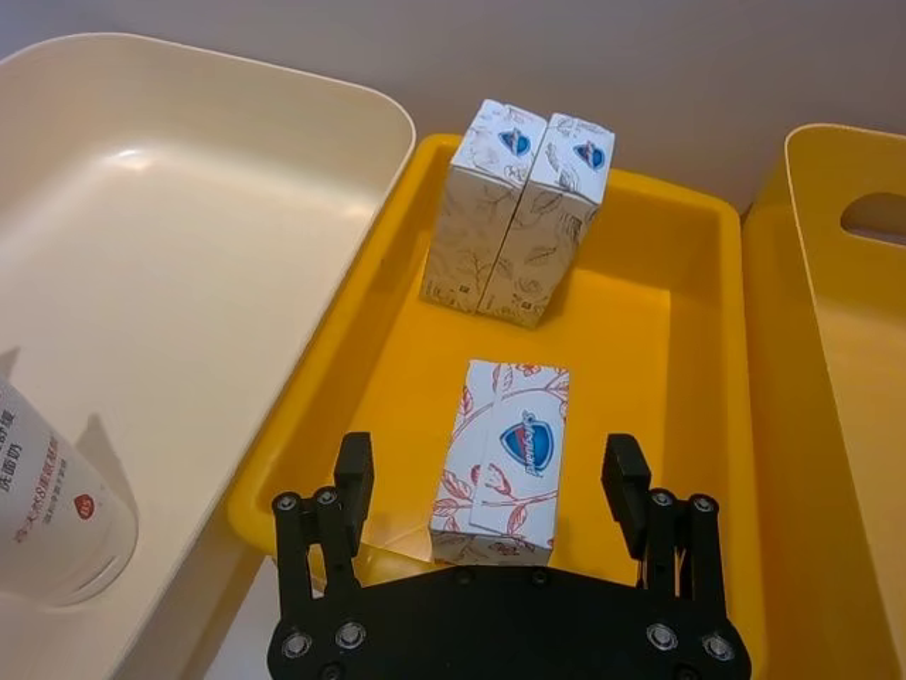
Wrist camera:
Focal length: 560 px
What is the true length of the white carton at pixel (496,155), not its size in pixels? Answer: around 11.2cm
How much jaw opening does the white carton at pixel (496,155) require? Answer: around 3.3cm
